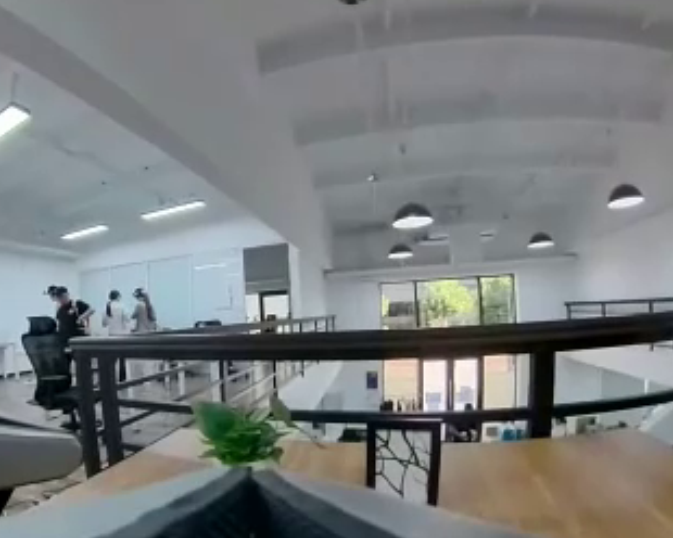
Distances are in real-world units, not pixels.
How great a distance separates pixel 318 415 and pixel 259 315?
4556 mm

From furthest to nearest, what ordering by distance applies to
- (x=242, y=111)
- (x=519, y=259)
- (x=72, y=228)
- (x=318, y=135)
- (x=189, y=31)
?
1. (x=519, y=259)
2. (x=72, y=228)
3. (x=318, y=135)
4. (x=242, y=111)
5. (x=189, y=31)

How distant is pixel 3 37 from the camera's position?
2.237 ft

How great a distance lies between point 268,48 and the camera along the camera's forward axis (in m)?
2.99

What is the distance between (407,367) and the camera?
7.49m

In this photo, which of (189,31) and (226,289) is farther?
(226,289)

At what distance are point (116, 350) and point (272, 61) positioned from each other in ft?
10.87

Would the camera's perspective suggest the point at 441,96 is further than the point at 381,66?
Yes

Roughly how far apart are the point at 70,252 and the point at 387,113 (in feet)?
20.79

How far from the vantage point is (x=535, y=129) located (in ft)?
14.74

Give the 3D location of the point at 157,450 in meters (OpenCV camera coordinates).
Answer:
(-0.405, 0.430, 0.620)

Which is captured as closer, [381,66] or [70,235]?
[381,66]

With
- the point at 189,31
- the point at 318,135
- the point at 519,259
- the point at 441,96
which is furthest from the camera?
the point at 519,259

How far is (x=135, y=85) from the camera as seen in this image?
1.33m

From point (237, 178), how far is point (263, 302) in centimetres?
303.3

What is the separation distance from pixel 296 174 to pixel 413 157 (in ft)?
6.16

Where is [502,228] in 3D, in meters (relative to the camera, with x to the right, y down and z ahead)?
(3.251, -0.805, 6.437)

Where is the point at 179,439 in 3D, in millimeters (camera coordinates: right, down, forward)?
(-388, 440, 702)

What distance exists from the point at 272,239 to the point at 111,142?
9.551ft

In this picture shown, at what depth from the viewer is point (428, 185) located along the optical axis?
6023 mm

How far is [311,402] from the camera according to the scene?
13.416 feet

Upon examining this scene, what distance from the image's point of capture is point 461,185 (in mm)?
6031

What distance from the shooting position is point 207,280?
17.393 feet
